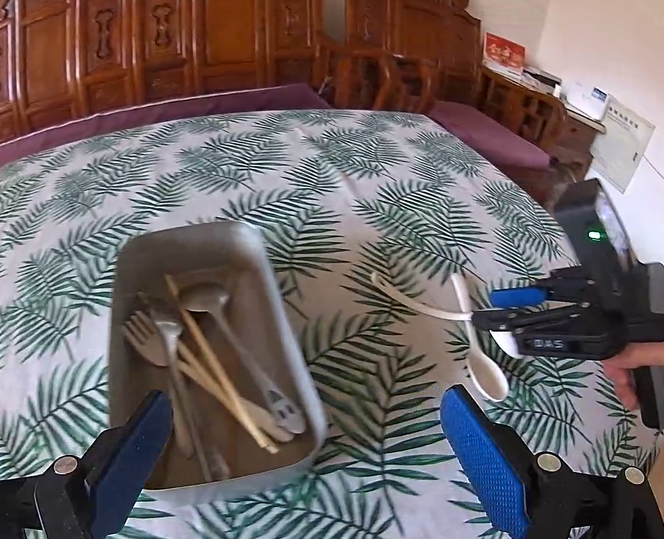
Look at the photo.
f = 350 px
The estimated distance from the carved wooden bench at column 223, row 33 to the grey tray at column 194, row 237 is 114.1 centimeters.
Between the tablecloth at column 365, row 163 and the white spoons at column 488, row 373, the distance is 36.9 centimeters.
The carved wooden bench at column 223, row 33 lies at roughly 101.5 centimeters from the camera.
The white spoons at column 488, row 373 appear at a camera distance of 27.3 centimeters.
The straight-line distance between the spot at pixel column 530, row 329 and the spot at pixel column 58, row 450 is 35.7 centimeters.
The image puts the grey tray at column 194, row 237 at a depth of 28.5 centimeters.
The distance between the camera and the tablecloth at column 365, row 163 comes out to 52.9 centimeters.
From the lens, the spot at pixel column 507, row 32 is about 135.5 centimeters away.
